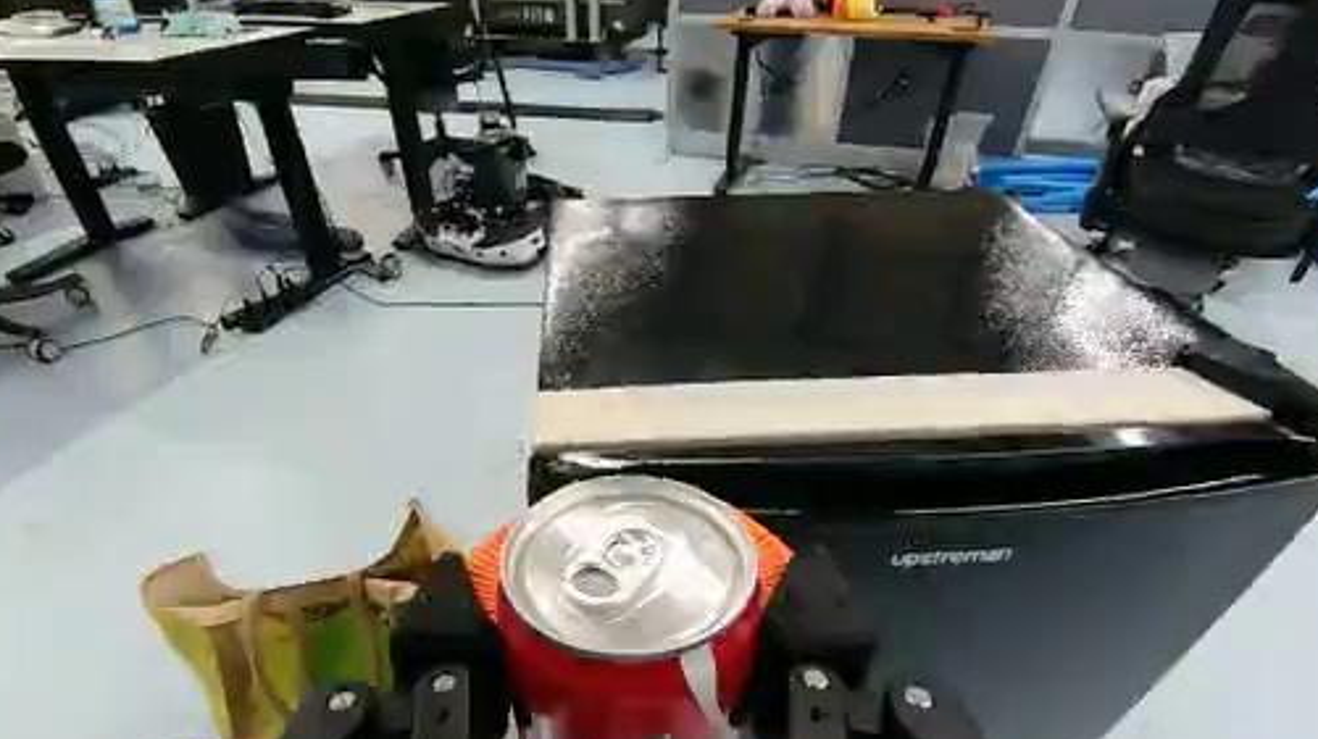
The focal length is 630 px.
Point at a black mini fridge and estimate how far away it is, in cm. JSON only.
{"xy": [1064, 474], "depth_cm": 35.2}
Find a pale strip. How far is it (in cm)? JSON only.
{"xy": [748, 411], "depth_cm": 37.1}
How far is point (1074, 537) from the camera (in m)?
0.361
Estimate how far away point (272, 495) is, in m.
1.417
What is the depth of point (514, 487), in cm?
144.0
